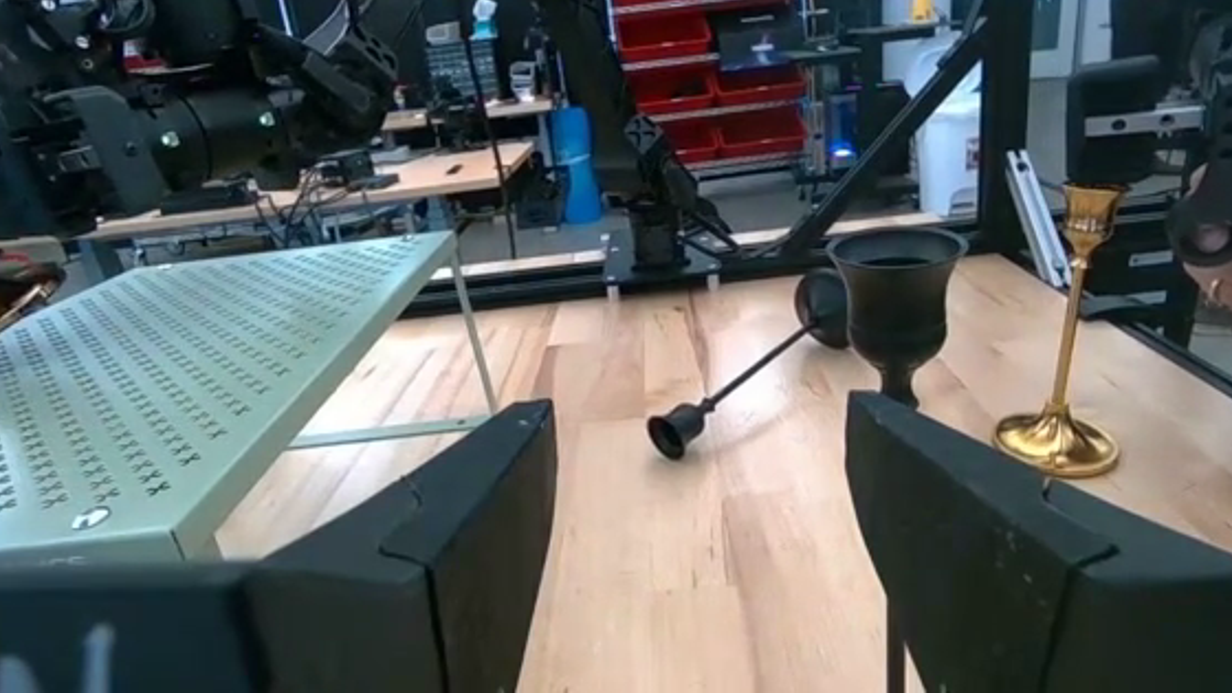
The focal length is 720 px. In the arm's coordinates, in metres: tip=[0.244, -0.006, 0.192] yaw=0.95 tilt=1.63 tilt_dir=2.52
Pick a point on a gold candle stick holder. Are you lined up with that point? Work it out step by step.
Gold candle stick holder: at (1048, 438)
Where the gripper would land if it went straight down: below the image
Offset right in the image ≈ 0.210 m
Offset up in the image ≈ 0.277 m
Image right, in the arm's axes = (cos(yaw), sin(yaw)) = (cos(0.95), sin(0.95)) = (0.582, 0.813)
Image up, in the arm's axes = (-sin(yaw), cos(yaw)) = (-0.813, 0.582)
Move = offset right × image right + offset up × image up = 0.210 × (0.582, 0.813) + 0.277 × (-0.813, 0.582) = (-0.103, 0.332) m
Target = tip + move = (0.244, -0.006) + (-0.103, 0.332) = (0.141, 0.326) m
Length of the move = √((-0.103)² + 0.332²) = 0.348 m
Lined up (within 0.02 m)? 0.348 ≥ 0.02, so no
